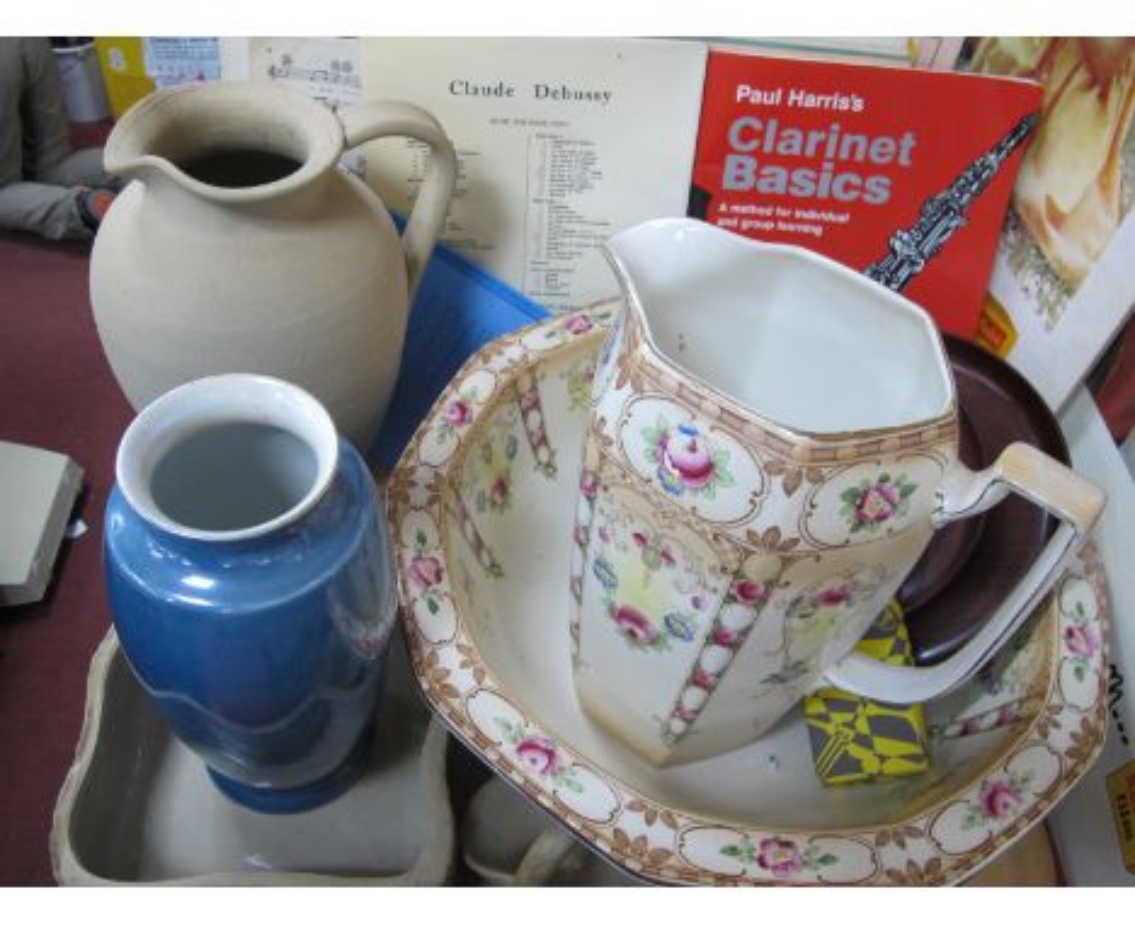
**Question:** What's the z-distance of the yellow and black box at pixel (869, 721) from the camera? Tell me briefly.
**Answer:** Its depth is about 913 mm.

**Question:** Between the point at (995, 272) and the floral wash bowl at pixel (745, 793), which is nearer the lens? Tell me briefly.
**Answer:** The floral wash bowl at pixel (745, 793), it seems.

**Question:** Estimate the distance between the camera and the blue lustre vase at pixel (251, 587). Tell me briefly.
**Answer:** The depth is 808 mm.

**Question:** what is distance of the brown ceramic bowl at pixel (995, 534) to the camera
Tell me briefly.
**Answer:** Depth: 972 mm.

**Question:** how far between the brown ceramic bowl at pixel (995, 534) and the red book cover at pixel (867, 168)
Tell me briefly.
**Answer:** The distance is about 261 mm.

